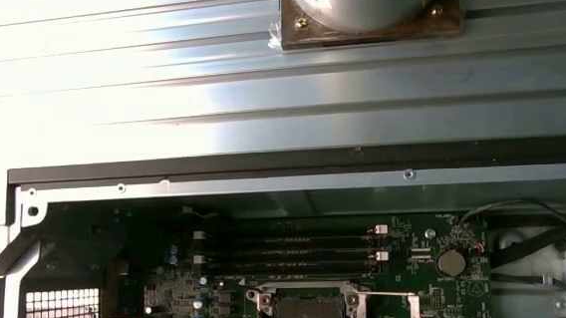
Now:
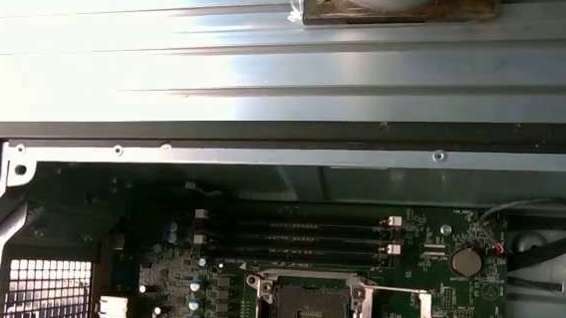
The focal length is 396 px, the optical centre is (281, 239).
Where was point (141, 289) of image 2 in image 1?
[147, 310]
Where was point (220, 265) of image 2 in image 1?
[220, 283]
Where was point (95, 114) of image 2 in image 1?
[91, 146]
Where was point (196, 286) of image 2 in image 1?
[199, 304]
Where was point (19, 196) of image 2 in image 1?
[32, 235]
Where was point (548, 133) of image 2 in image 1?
[502, 148]
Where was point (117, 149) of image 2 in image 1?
[120, 186]
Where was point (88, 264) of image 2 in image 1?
[95, 291]
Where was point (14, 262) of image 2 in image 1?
[29, 295]
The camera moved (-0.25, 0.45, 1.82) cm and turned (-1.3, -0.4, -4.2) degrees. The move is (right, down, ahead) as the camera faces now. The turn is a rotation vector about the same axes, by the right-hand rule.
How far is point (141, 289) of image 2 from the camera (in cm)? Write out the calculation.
Match in image 1: (147, 310)
Lens distortion: small
With the camera's turn undone = (147, 310) rotated by (1.3, 0.4, 4.2) degrees = (146, 291)
Disparity in x = 146 − 141 = 5 px, too small to triangulate
Depth ≈ 31.2 cm
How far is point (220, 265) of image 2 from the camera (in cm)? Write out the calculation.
Match in image 1: (220, 283)
Lens distortion: small
With the camera's turn undone = (220, 283) rotated by (1.3, 0.4, 4.2) degrees = (220, 269)
Disparity in y = 269 − 265 = 4 px, too small to triangulate
Depth ≈ 31.4 cm
